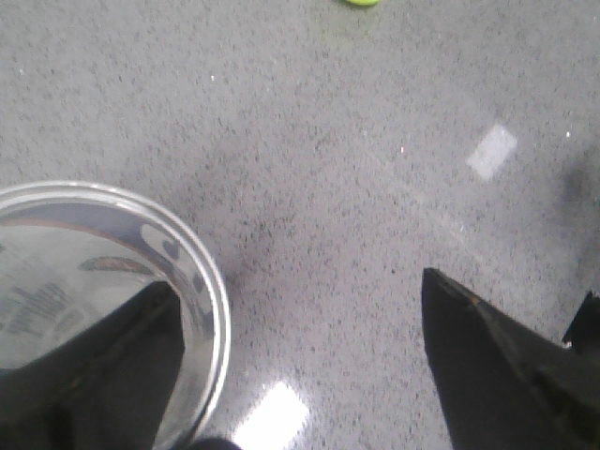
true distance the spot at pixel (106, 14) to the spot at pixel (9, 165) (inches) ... 5.5
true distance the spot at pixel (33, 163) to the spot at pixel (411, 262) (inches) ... 11.0
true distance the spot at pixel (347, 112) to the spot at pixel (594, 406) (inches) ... 13.4
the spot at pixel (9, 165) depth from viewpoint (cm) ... 30.8
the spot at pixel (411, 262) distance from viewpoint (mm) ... 356
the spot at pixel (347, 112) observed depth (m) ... 0.386
